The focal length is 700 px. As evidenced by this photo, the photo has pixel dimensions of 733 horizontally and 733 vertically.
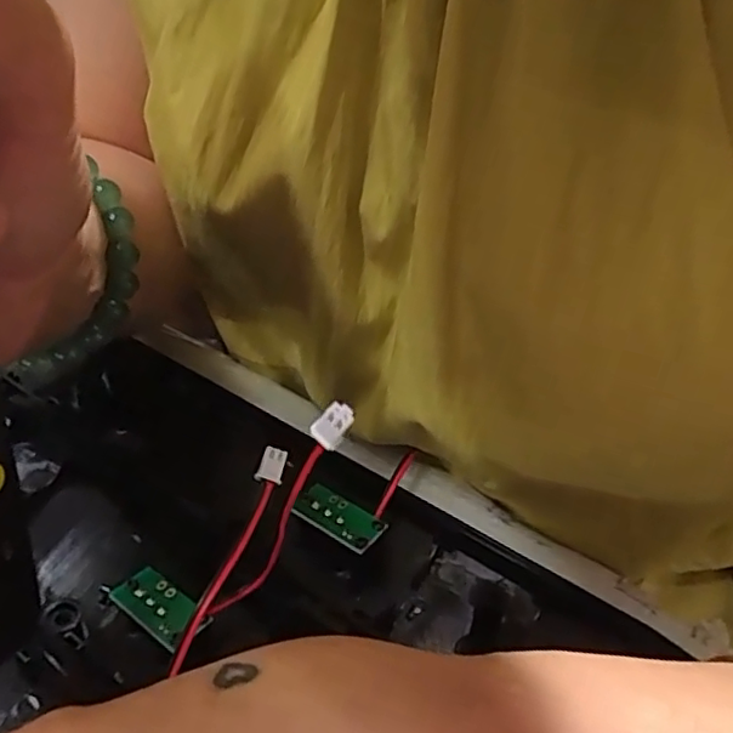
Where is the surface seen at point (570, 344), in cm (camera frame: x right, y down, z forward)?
(5.1, -0.6, 17.3)

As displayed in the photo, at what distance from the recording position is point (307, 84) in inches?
6.85

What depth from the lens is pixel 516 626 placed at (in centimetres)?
21.1

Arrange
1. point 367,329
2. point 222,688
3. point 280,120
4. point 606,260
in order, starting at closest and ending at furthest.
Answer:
point 222,688
point 606,260
point 280,120
point 367,329

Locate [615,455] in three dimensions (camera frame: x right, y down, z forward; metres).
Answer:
(0.070, 0.025, 0.196)

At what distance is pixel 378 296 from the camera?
217mm

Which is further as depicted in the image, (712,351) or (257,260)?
(257,260)

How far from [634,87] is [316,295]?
0.112 metres

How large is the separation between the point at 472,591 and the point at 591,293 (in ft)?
0.354

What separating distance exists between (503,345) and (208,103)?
106mm

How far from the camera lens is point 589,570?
0.753 ft

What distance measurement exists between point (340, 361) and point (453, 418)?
0.047 m

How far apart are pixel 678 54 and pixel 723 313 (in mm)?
56

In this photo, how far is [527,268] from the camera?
16.8 centimetres

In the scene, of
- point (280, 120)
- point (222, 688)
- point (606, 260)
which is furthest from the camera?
point (280, 120)

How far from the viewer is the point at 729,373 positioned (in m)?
0.165

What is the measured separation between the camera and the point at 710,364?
16.5 cm

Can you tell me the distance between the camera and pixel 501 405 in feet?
0.645

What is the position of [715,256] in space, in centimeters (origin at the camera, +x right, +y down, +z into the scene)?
(7.5, -2.4, 15.0)

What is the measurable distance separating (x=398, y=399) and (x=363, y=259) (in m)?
0.045

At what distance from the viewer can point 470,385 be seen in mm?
198

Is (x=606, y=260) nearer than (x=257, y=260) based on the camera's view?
Yes

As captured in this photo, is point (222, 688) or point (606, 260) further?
point (606, 260)
